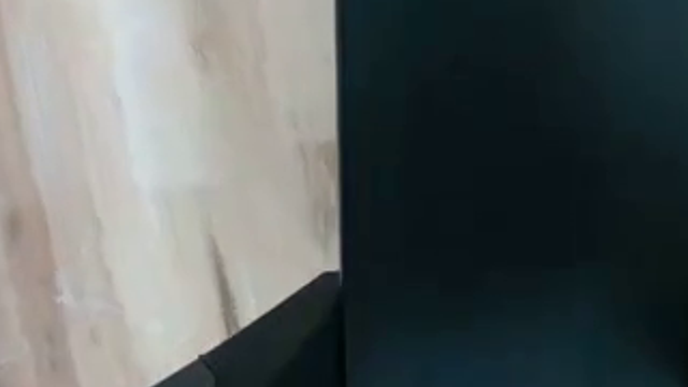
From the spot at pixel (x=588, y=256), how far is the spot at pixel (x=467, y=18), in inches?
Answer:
1.3 inches
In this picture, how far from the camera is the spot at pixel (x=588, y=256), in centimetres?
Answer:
The depth is 8.5 centimetres.
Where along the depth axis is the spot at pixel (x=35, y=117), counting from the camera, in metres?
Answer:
About 0.214 metres from the camera.
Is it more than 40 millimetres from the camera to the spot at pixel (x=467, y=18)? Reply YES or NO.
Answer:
YES
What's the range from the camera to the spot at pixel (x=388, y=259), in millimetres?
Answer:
88 millimetres or so.
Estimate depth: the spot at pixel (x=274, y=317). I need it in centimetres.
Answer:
Maybe 8.8 centimetres.
